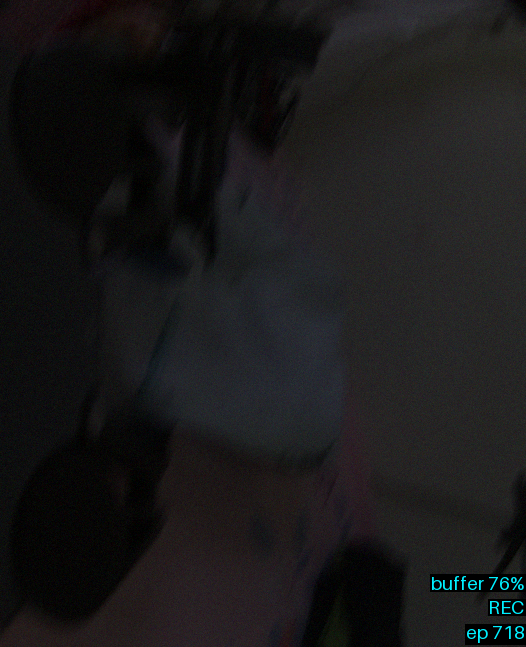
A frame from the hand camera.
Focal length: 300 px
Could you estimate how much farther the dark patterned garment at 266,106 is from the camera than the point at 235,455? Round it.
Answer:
28 cm.
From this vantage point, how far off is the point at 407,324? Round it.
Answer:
42 cm.
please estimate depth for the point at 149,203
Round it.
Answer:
8 cm.
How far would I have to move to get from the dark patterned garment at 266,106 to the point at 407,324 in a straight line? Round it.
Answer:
49 cm.
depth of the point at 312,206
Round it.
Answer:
59 cm.
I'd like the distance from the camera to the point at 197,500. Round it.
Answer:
15 cm.
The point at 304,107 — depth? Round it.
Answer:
67 cm.
